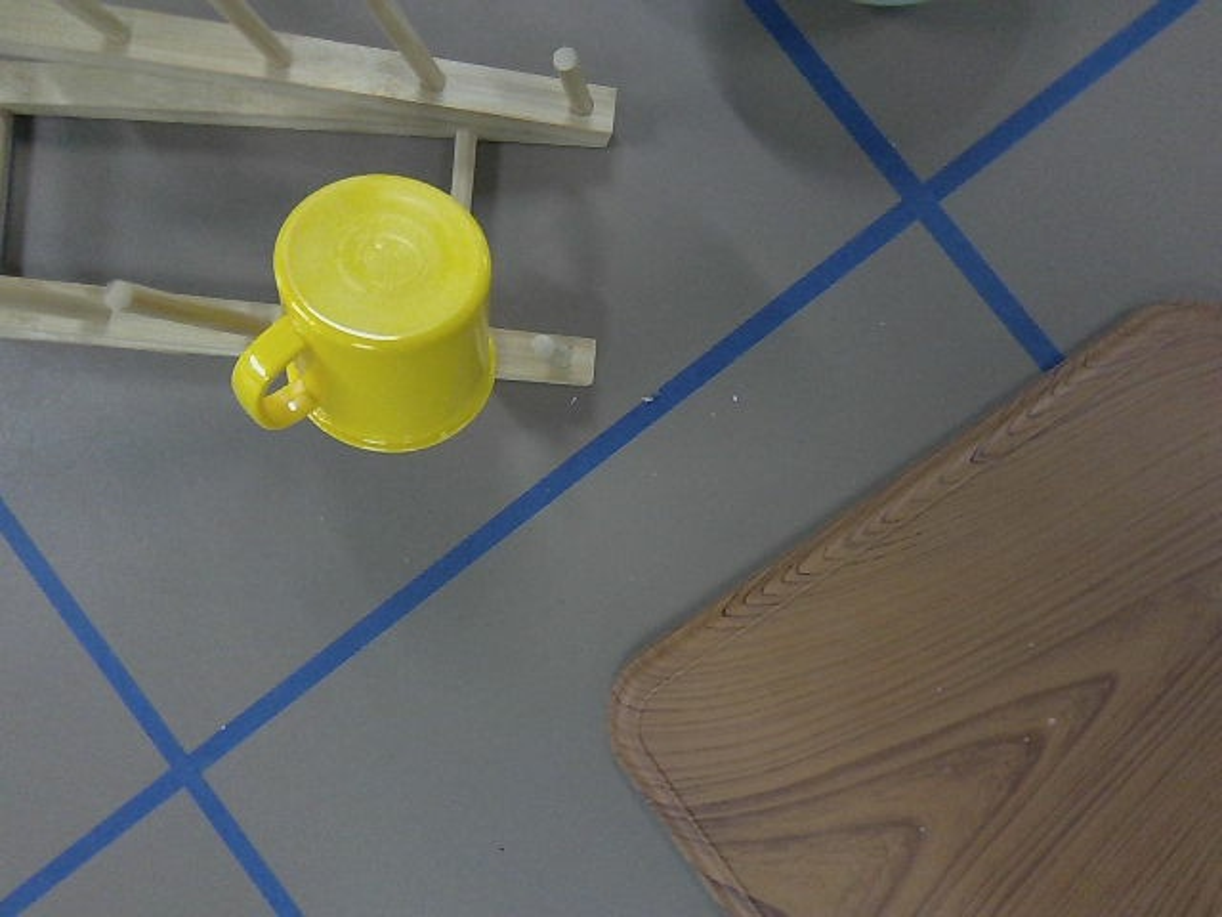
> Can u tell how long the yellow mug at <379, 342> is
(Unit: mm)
Roughly 95 mm.
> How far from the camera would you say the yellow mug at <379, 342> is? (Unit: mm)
Roughly 265 mm.
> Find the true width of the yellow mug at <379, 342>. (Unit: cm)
Roughly 6.7 cm.
